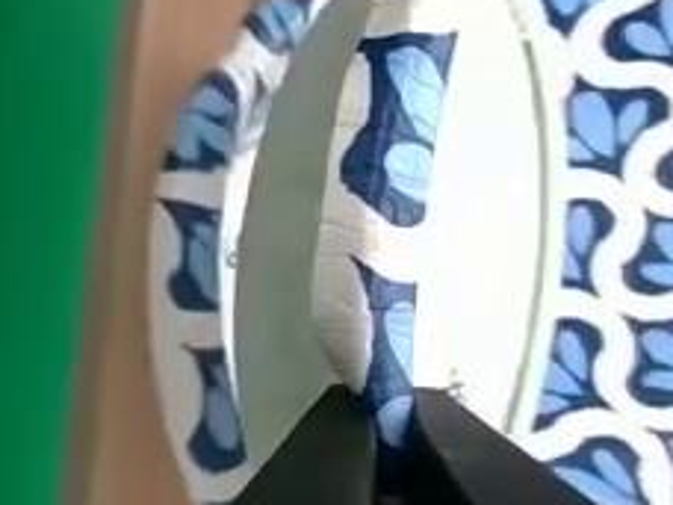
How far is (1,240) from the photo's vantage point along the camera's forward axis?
362 mm

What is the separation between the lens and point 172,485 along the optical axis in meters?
0.210

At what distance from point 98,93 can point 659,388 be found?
29.4 cm

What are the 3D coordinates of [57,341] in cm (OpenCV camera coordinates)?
(-10.8, 3.4, 37.0)

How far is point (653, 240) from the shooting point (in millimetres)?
194

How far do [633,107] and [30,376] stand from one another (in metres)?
0.250

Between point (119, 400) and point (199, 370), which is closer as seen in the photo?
point (199, 370)

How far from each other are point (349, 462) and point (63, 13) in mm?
366

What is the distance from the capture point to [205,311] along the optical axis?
16.7cm

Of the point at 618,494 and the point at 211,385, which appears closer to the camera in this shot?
the point at 211,385

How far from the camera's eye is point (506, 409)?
0.186m

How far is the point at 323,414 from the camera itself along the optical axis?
0.096 meters

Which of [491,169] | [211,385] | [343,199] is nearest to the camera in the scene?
[343,199]

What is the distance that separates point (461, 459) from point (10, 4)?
0.357 m

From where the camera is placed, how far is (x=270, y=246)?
127mm

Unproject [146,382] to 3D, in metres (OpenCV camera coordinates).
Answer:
(-0.042, 0.029, 0.211)

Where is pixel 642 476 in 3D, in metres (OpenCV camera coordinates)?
(0.059, 0.044, 0.187)

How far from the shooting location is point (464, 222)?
7.12 inches

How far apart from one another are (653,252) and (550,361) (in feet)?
0.099

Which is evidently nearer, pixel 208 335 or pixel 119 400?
pixel 208 335

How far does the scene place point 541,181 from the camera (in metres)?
0.196

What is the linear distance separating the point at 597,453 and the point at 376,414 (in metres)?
0.104

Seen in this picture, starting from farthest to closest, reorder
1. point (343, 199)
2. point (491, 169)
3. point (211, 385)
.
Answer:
point (491, 169) → point (211, 385) → point (343, 199)
